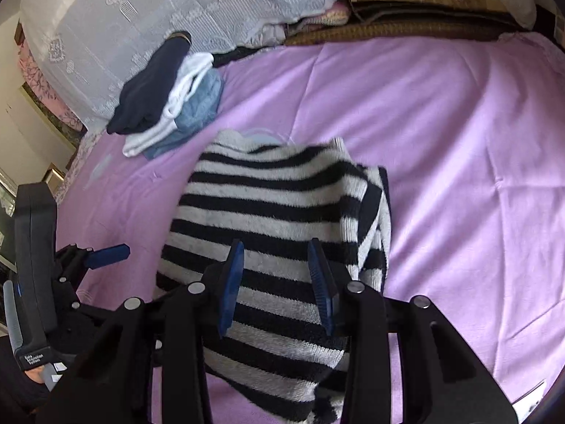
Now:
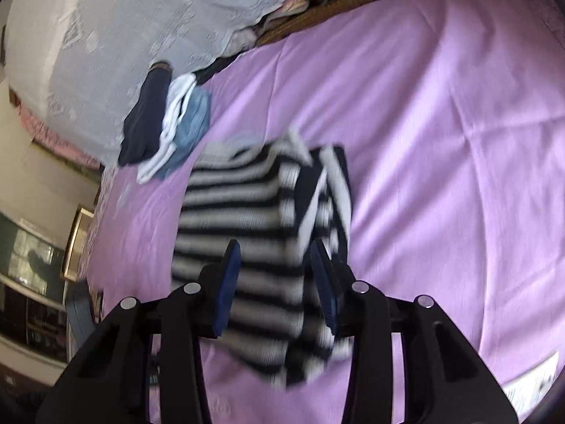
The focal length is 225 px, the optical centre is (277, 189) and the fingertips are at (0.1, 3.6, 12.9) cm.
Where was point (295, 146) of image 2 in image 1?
[350, 157]
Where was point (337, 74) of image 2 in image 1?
[380, 96]
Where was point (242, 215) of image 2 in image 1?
[269, 220]
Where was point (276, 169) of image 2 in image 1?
[332, 176]
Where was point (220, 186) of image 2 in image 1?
[239, 180]
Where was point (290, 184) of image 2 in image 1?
[359, 198]
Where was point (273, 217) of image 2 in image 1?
[317, 229]
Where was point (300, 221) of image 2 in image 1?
[361, 241]
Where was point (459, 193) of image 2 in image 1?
[487, 238]
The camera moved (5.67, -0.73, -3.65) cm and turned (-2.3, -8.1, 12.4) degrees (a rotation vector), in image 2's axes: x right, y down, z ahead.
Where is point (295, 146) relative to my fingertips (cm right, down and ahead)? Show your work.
In image 1: (350, 157)
Lens distortion: small
Without the rotation = (350, 157) rotated by (2.3, 8.1, -12.4) degrees = (377, 126)
Disparity in x = 377 - 295 = 82 px
Pixels from centre = 377 - 277 = 100 px
Depth = (focal length · move right - pixels from centre · move ahead) / disparity = (225 · 5.67 - 100 · (-3.65)) / 82 = (1275.75 - (-365)) / 82 = 1640.75 / 82 = 20.0 cm
Right of the camera = (x - centre x) · depth / focal length = (295 - 277) · 20.0 / 225 = 1.6 cm
Down from the camera = (y - centre y) · depth / focal length = (146 - 189) · 20.0 / 225 = -3.8 cm
From the fingertips = (right, down, depth) - fingertips = (1.6, -3.8, 20.0) - (0.1, 3.6, 12.9) = (1.5, -7.4, 7.1) cm
Would the fingertips close on that exact spot? no
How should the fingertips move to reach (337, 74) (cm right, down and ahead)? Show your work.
In image 1: (380, 96)
Lens distortion: too large to triangulate
Depth by eye ≈ 26.2 cm
Right of the camera ≈ 8.1 cm
Down from the camera ≈ -15.3 cm
From the fingertips = (right, down, depth) - fingertips = (8.1, -15.3, 26.2) - (0.1, 3.6, 12.9) = (8.0, -18.9, 13.3) cm
Would the fingertips close on that exact spot? no
